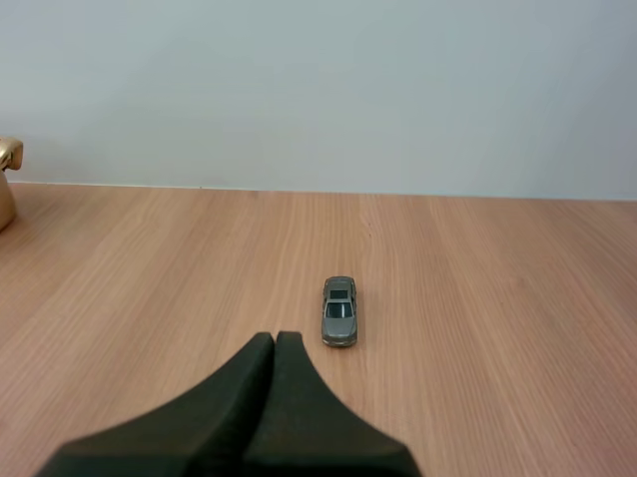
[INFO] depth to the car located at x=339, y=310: 0.288 m.
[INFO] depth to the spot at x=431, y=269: 0.359 m.
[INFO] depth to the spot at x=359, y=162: 0.464 m.
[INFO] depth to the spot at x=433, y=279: 0.346 m.
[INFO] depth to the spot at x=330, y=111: 0.433 m.
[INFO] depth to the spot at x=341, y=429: 0.060 m.
